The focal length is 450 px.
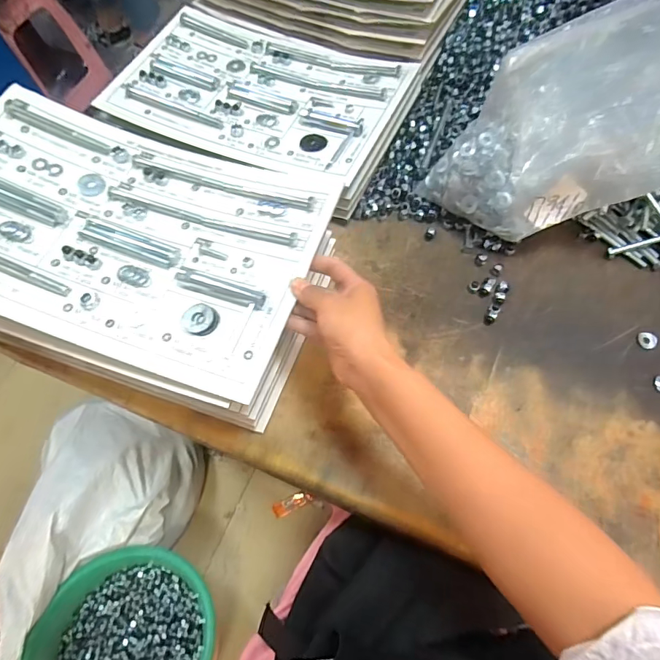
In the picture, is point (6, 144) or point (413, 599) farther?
point (6, 144)

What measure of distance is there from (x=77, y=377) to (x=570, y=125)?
613 millimetres

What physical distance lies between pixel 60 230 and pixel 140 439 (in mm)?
686

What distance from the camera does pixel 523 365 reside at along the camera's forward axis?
50.6 cm

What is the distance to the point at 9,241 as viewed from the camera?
0.450m

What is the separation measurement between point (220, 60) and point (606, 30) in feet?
1.664

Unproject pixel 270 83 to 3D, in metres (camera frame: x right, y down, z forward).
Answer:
(-0.086, -0.354, 0.656)

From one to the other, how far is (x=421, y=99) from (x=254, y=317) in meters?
0.488

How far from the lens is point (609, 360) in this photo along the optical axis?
19.86 inches

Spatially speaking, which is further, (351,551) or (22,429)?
(22,429)

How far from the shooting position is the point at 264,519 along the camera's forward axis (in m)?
1.107

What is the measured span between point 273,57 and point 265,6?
81 mm

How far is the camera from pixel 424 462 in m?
0.316

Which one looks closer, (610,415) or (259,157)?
(610,415)

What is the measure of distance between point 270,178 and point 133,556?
0.909m

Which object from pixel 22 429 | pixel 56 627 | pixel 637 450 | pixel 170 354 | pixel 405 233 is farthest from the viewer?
pixel 22 429

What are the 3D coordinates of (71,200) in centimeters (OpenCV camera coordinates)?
(-26.9, -13.4, 47.4)

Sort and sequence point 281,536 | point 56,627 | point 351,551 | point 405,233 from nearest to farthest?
point 351,551 < point 405,233 < point 56,627 < point 281,536

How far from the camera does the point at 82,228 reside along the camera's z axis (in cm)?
45.8

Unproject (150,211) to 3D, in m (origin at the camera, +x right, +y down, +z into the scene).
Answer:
(-0.186, -0.123, 0.473)

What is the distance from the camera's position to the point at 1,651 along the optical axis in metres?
0.792

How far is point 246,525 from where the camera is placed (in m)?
1.109

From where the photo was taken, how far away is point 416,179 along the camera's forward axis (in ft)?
1.981
